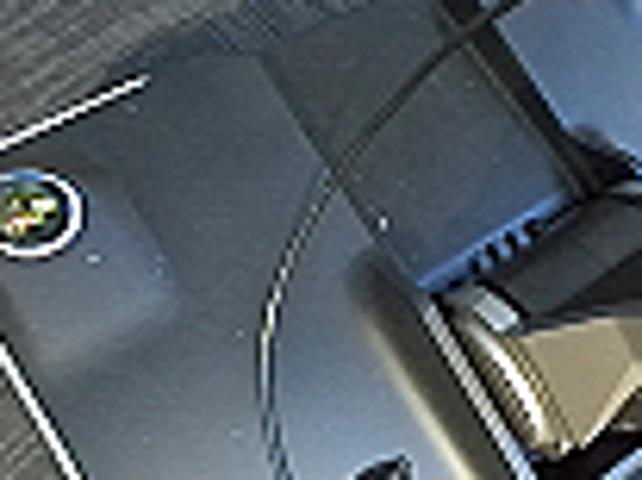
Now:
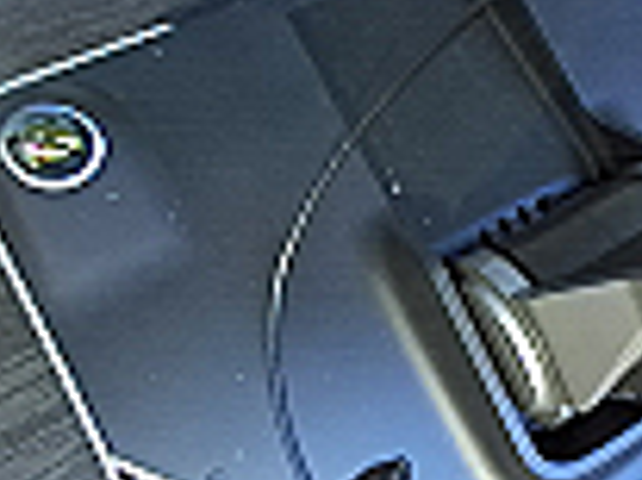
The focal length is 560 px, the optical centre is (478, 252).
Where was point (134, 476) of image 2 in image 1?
out of view
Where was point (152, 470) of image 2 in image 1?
out of view
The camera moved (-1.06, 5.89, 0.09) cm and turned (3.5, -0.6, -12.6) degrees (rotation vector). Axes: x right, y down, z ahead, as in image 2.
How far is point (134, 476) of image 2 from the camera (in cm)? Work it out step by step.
Match in image 1: out of view, so can't triangulate
Depth by eye ≈ 34.6 cm
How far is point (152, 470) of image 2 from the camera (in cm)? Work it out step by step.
Match in image 1: out of view, so can't triangulate
Depth by eye ≈ 34.5 cm
